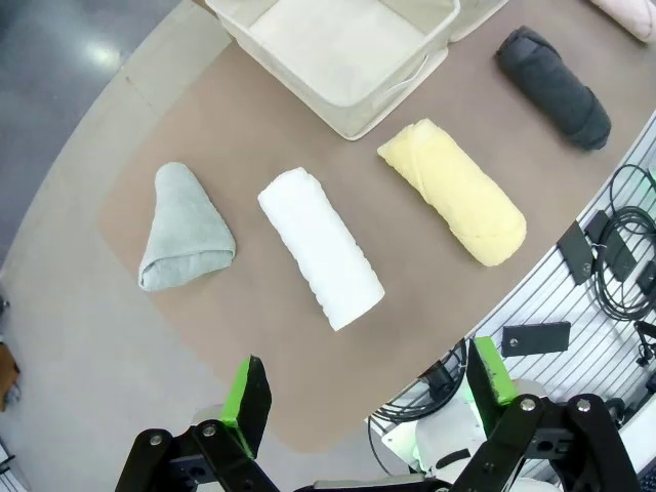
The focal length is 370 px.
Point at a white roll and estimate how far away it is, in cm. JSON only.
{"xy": [335, 269], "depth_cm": 47.0}
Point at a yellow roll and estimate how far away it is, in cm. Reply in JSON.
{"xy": [484, 219], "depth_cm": 44.3}
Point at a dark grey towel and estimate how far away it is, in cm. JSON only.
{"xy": [529, 60], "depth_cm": 41.6}
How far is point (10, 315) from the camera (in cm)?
173.2
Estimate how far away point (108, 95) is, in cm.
152.9
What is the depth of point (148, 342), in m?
1.555
